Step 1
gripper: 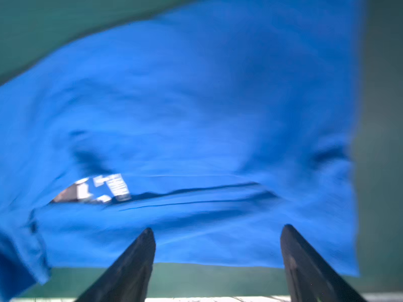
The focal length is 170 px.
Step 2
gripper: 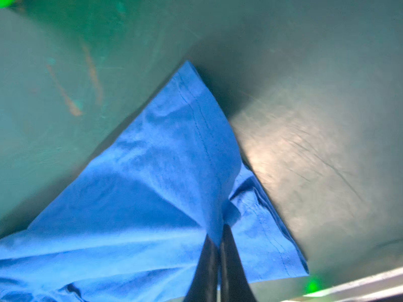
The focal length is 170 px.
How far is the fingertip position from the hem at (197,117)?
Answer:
The distance from the fingertips to the hem at (197,117) is 8.7 cm.
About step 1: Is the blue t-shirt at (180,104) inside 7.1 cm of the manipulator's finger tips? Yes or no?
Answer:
No
